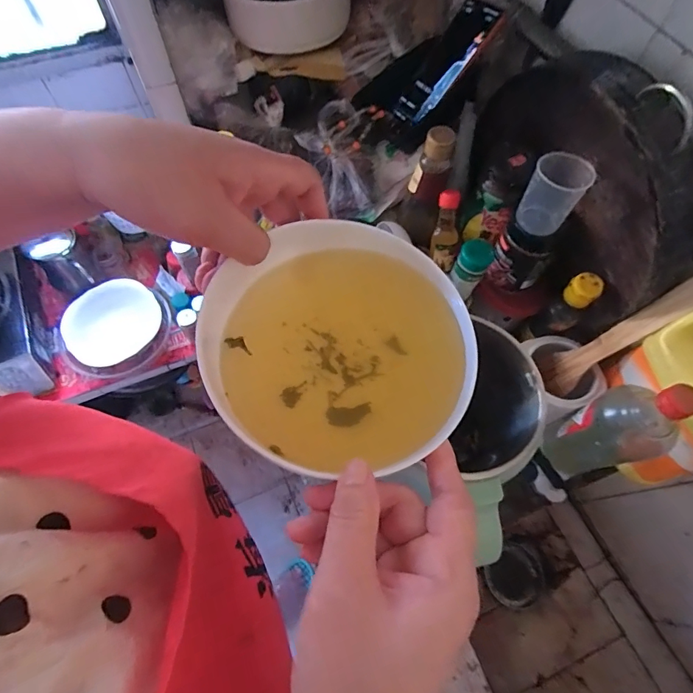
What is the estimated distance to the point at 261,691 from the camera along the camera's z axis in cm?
22.7

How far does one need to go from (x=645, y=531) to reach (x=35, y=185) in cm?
85.2

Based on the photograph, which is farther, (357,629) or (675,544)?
(675,544)

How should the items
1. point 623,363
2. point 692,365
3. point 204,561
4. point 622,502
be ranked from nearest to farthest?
point 204,561 → point 692,365 → point 623,363 → point 622,502

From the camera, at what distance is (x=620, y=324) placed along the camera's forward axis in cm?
47.7

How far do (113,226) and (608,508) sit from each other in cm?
116.1

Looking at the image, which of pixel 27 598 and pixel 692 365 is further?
pixel 692 365

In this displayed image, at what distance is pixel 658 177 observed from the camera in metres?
0.367

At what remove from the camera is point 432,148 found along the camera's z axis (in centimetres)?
46.8

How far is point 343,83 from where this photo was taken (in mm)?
575

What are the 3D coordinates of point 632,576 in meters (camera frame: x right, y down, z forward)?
(0.485, 0.391, 0.714)

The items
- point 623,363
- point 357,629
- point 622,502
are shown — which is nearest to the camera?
point 357,629

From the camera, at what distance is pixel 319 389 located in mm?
269

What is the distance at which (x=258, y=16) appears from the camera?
49.3cm

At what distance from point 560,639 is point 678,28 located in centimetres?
84.3

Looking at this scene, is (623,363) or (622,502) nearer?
(623,363)

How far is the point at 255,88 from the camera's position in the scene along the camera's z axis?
1.936ft

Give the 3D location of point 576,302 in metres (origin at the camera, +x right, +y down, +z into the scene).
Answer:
(0.263, -0.050, 0.481)

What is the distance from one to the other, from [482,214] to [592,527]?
24.69 inches

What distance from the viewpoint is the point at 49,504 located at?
213 mm

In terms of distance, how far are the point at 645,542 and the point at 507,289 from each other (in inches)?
19.22

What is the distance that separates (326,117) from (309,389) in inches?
18.06

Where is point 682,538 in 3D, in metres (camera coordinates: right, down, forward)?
(0.472, 0.270, 0.593)
